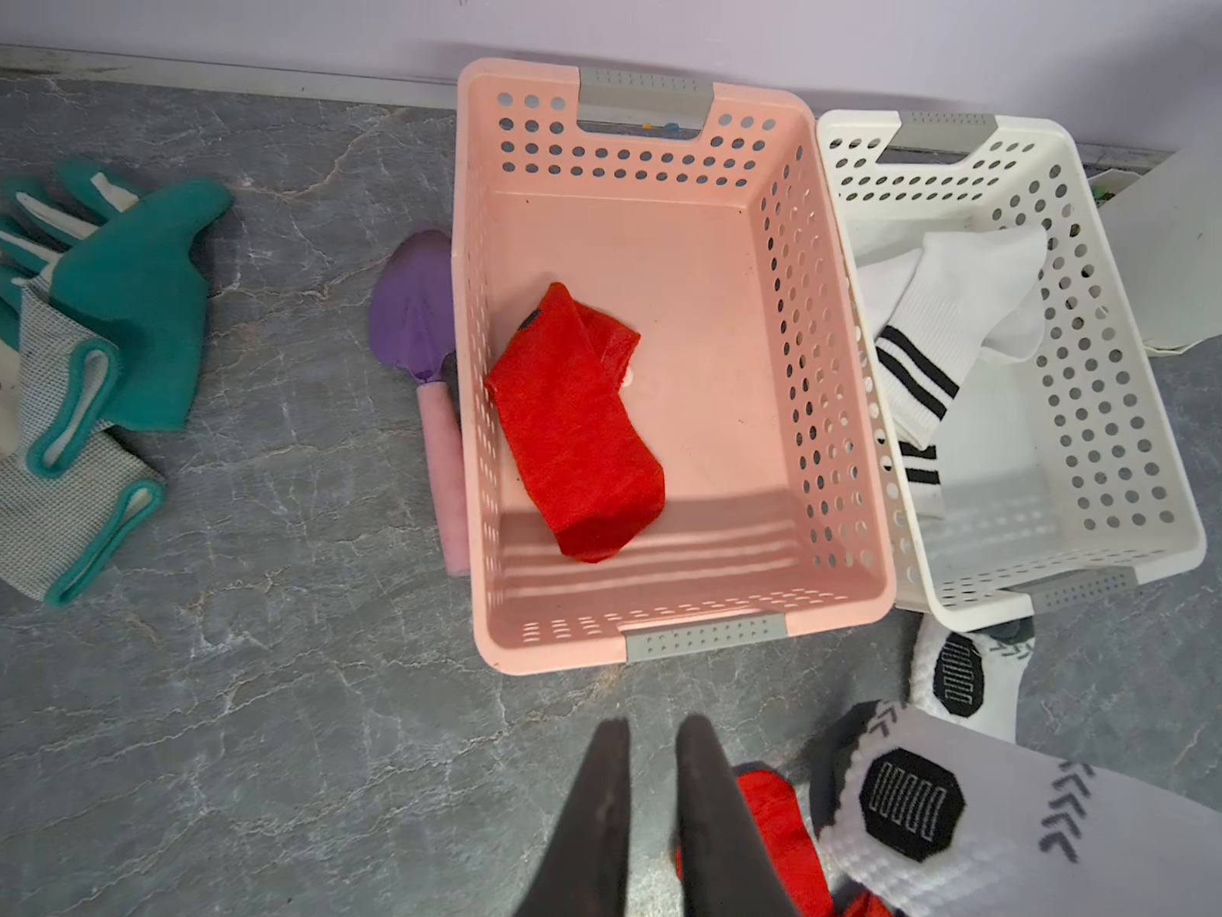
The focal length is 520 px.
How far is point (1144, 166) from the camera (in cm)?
53.1
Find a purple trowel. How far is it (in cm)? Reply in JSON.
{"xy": [414, 341], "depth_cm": 30.2}
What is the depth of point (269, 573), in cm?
28.5
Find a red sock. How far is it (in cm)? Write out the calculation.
Location: (588, 466)
Edge pixels: (540, 305), (631, 537)
Apparent size = √((631 - 540)² + (537 - 305)²) = 249 px
True size ≈ 14.2 cm
Distance = focal length · true size / apparent size = 520 · 14.2 / 249 = 29.7 cm
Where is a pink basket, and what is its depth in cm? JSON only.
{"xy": [686, 235], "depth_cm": 37.7}
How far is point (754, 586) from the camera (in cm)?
32.9
